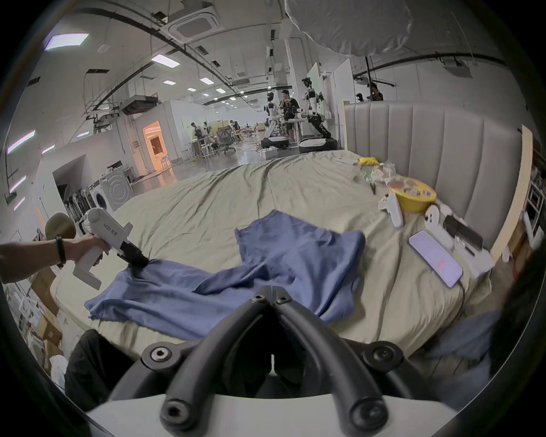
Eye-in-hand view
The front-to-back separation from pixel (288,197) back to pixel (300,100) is 3.92 m.
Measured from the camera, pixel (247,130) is 6.01 m away.
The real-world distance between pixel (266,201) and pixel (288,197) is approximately 0.08 m.
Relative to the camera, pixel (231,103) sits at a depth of 5.87 m.
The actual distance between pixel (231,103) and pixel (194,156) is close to 2.93 m.
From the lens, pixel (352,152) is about 0.97 m away.
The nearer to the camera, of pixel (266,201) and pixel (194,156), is pixel (266,201).
